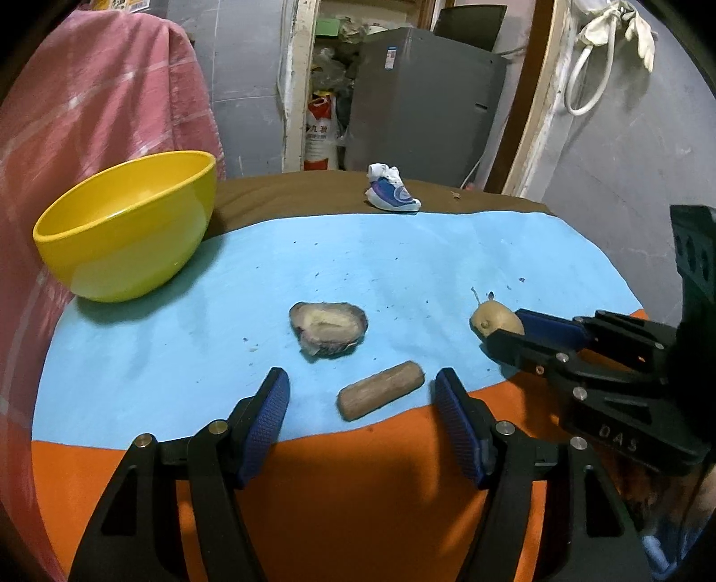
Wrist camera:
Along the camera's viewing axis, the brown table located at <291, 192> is two hundred nineteen millimetres out.
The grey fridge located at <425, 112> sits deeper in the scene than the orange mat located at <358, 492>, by seven hundred fifty-five millimetres.
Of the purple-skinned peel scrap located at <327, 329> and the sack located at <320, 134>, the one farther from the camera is the sack.
